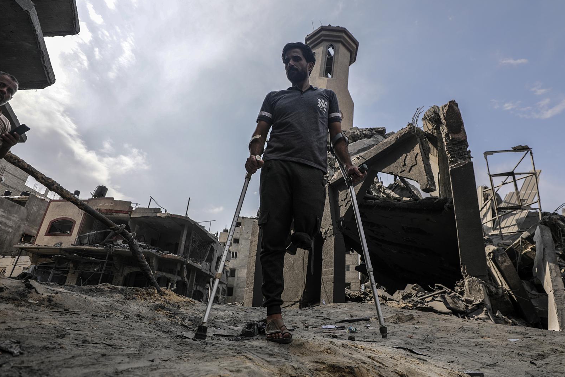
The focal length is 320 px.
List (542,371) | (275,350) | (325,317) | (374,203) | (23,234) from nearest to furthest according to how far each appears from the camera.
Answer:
(275,350), (542,371), (325,317), (374,203), (23,234)

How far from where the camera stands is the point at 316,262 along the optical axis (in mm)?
8454

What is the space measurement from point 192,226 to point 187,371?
87.9 feet

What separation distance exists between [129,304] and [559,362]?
369cm

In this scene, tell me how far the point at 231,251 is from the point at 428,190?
110ft

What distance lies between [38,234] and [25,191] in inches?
626

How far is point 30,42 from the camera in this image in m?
6.45

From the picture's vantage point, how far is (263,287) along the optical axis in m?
2.29

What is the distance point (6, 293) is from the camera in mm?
2404

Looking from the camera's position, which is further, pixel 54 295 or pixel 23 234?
pixel 23 234

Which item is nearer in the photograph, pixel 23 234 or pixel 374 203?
pixel 374 203

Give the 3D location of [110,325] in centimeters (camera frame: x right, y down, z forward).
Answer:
(-104, 83, 207)

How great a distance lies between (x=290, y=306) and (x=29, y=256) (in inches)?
1071

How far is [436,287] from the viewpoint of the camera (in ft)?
22.6

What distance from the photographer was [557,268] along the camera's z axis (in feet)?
17.0

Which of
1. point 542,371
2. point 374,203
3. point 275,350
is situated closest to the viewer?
point 275,350

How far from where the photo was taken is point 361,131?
37.5 ft

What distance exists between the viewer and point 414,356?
221 centimetres

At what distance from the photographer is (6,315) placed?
187cm

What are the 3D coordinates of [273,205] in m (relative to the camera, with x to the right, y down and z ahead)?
(-0.06, 0.12, 2.46)

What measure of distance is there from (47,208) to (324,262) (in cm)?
2795

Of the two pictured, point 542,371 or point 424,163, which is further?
point 424,163

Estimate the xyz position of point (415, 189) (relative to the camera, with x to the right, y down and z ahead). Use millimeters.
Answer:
(5703, 4, 13458)
